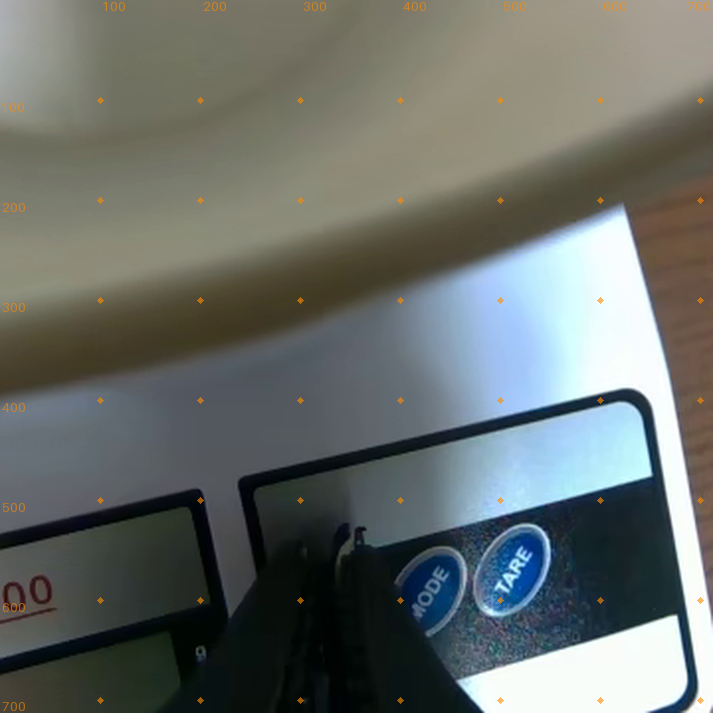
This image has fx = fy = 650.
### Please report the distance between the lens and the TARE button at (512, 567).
0.102 m or so.

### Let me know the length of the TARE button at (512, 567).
Best guess, 0.016 m.

